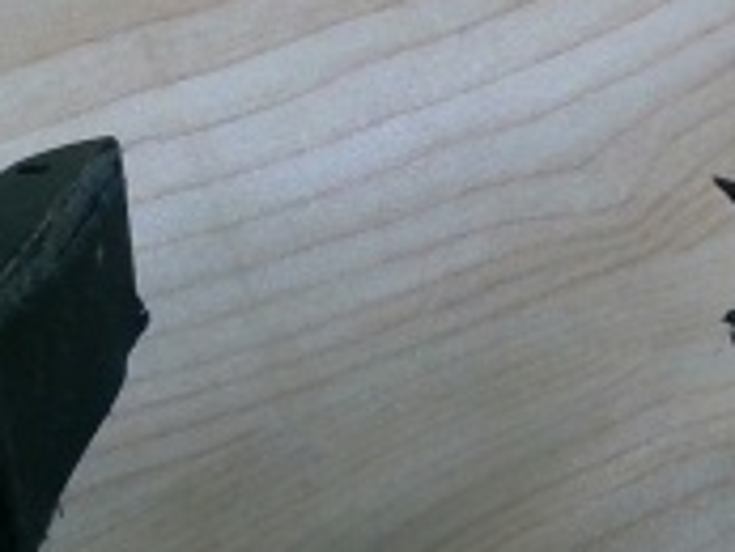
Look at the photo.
- What depth does the camera see pixel (592, 184) at?
[1] 62.8 cm [2] 14.3 cm [3] 38.3 cm [4] 23.4 cm
- [2]
- What depth does the camera see pixel (613, 205) at?
[1] 14.1 cm [2] 9.5 cm
- [1]
- What depth does the camera see pixel (320, 142) at?
[1] 14.2 cm [2] 7.0 cm
- [1]
- What depth does the camera see pixel (596, 154) at?
[1] 26.9 cm [2] 14.5 cm
- [2]
- What depth does the camera see pixel (482, 307) at?
[1] 20.0 cm [2] 6.0 cm [3] 13.4 cm [4] 8.9 cm
- [3]
- What depth does the camera see pixel (698, 205) at?
[1] 33.3 cm [2] 21.8 cm [3] 14.2 cm
- [3]
- distance from camera to pixel (643, 507)?
[1] 25.7 cm [2] 12.5 cm
- [2]
